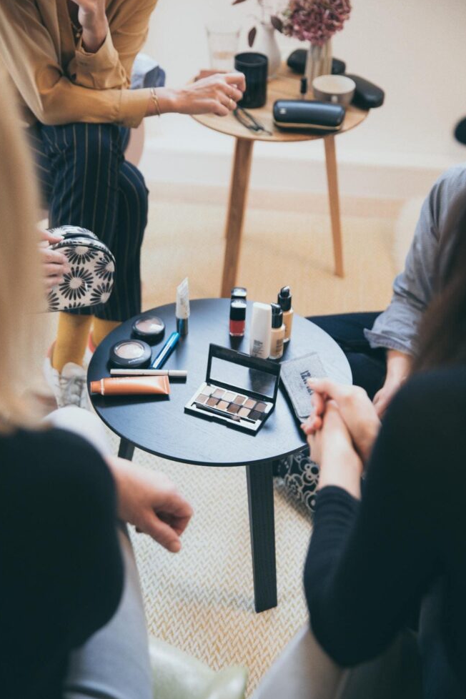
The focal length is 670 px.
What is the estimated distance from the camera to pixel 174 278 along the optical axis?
7.28 feet

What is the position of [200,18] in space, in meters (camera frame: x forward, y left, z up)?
(2.51, 0.12, 1.25)

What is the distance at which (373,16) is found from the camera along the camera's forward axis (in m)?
2.43

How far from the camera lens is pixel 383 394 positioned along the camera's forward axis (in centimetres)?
126

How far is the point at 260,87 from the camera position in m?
1.85

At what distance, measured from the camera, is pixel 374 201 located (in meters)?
2.67

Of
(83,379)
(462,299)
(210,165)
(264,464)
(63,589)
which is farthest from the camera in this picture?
(210,165)

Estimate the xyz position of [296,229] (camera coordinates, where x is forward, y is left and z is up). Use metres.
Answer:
(2.50, -0.24, 0.45)

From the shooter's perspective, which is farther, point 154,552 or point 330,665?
point 154,552

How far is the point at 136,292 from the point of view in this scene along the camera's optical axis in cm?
176

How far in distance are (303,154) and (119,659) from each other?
2.35 m

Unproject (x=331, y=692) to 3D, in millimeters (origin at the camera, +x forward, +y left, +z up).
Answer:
(626, -93, -324)

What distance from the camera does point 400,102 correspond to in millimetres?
2613

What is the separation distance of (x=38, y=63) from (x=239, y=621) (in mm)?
1249

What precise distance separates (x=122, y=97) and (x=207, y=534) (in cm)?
102

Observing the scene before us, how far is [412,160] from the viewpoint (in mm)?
2696

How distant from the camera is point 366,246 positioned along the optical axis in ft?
7.89

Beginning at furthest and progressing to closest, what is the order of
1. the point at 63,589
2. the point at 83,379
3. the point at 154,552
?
1. the point at 83,379
2. the point at 154,552
3. the point at 63,589

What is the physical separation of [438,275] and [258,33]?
68.7 inches

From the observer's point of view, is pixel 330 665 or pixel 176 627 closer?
pixel 330 665

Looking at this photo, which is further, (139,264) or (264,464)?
(139,264)

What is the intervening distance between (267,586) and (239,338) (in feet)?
1.56

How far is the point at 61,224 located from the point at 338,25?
94cm
